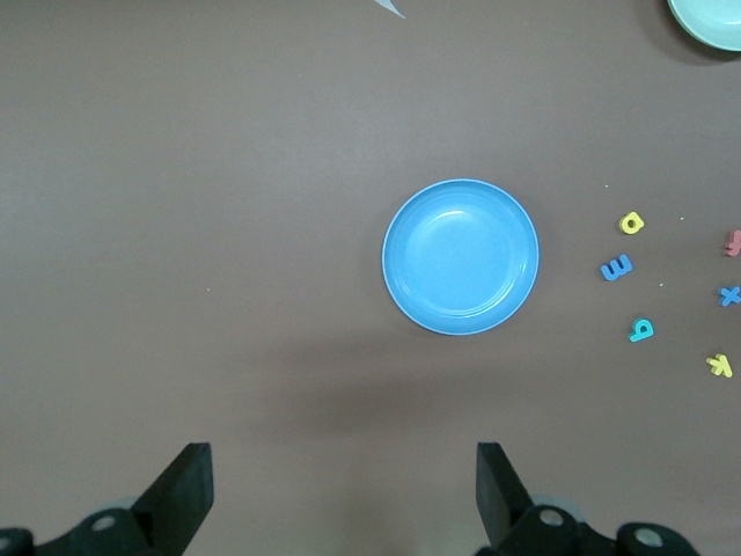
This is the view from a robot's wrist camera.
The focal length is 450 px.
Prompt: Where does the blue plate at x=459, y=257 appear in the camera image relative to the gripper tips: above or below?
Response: above

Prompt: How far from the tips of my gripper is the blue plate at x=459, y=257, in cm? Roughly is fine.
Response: about 44 cm

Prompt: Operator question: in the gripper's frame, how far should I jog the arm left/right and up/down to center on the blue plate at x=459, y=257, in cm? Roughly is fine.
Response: 12 cm to the right, 6 cm up

